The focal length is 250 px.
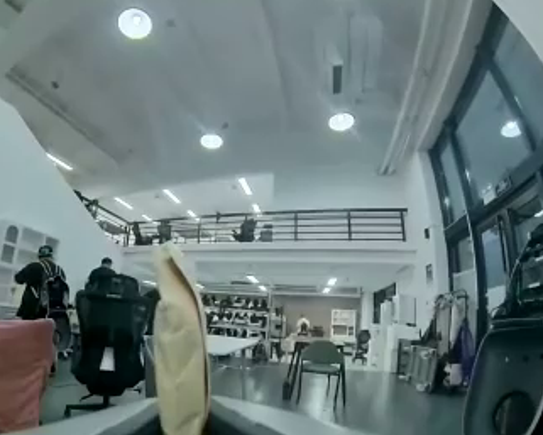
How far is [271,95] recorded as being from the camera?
5.64 meters

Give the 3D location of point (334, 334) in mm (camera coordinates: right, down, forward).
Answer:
(1812, 3022, 6596)

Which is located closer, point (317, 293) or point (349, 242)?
point (349, 242)

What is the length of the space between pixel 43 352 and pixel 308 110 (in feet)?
20.73

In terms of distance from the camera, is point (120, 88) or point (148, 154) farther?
point (148, 154)

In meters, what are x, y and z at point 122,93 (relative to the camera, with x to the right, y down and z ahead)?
(-3.147, -3.007, 5.072)

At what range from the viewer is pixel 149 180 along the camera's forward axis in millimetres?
7485

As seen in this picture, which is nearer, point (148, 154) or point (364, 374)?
point (364, 374)

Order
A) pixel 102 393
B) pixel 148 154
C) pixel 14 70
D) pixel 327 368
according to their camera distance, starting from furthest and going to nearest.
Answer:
pixel 148 154
pixel 14 70
pixel 327 368
pixel 102 393

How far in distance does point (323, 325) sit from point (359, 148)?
179.91 inches

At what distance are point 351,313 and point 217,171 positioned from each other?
17.552 feet

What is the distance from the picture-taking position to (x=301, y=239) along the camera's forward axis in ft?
19.83

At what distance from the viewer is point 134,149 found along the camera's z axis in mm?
6662

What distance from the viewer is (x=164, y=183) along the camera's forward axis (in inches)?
295.10

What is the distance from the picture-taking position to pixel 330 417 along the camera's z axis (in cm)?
215.7

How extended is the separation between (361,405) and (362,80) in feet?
16.52

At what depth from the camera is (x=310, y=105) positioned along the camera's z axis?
5845mm

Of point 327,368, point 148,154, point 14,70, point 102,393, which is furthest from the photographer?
point 148,154

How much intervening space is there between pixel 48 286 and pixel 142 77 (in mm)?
4791

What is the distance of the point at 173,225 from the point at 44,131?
477.1 centimetres

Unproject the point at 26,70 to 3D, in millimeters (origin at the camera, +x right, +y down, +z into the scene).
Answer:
(-5017, -3754, 3813)

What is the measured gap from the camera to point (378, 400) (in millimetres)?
2813

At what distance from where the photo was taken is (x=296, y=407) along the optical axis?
2.38m
